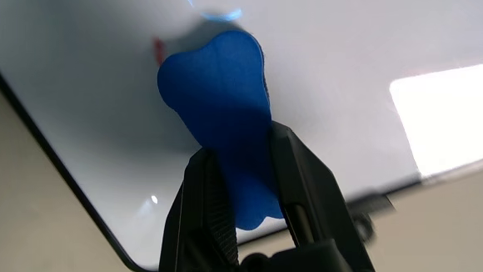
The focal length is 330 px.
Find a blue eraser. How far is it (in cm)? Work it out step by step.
Position in the image: (214, 85)
Edge pixels: (200, 49), (275, 218)
Apparent size = sqrt((275 - 200)**2 + (218 - 49)**2) = 185 px
True size ~ 7.5 cm
Distance from the camera = focal length * true size / apparent size = 330 * 7.5 / 185 = 13.4 cm
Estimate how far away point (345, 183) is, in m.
0.18
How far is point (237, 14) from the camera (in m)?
0.14
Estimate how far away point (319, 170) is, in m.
0.10
